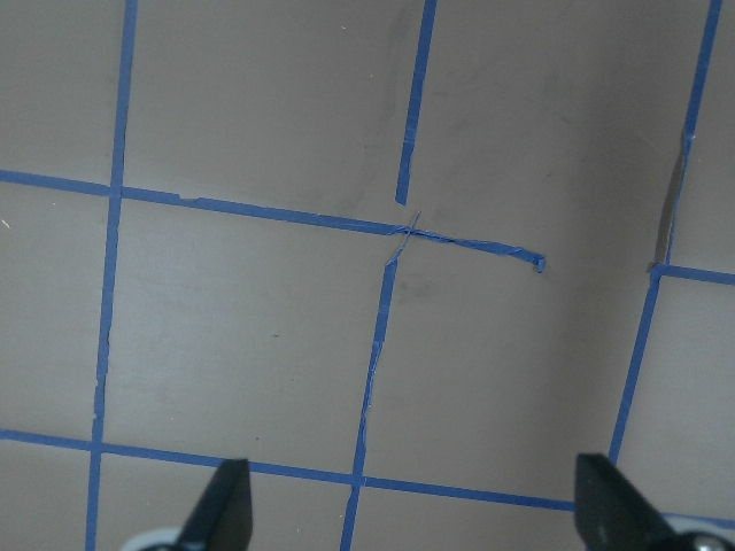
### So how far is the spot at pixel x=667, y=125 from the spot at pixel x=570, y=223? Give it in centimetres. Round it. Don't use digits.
eleven centimetres

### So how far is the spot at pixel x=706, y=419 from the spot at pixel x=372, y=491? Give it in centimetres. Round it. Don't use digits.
thirty-two centimetres

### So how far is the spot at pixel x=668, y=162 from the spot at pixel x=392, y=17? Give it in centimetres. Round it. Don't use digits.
twenty-seven centimetres

